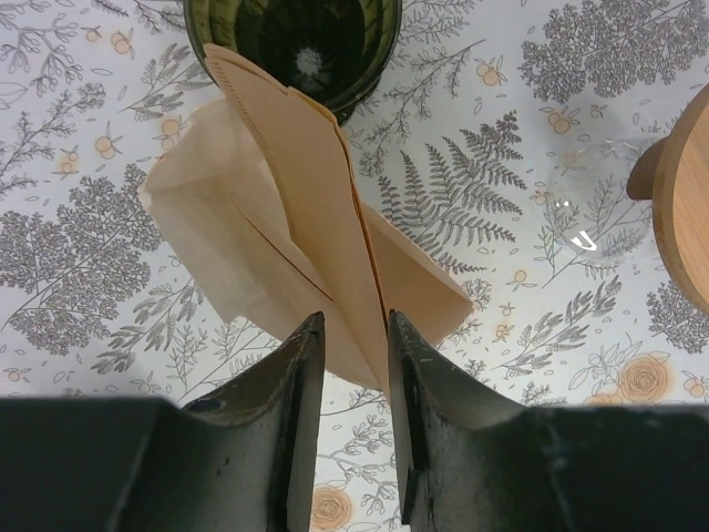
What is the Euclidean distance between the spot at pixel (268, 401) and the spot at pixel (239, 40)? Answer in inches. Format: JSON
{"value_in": 9.1}
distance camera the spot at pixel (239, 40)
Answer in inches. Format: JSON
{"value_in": 9.6}
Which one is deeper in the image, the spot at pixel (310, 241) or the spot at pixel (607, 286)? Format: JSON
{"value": "spot at pixel (607, 286)"}
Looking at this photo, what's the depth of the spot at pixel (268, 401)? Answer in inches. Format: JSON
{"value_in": 3.0}
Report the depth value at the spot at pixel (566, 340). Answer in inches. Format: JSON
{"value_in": 12.6}
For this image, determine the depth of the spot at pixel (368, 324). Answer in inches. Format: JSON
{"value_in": 6.7}
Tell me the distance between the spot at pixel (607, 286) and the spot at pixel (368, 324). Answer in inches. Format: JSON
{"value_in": 9.1}
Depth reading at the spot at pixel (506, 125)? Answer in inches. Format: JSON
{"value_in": 11.8}
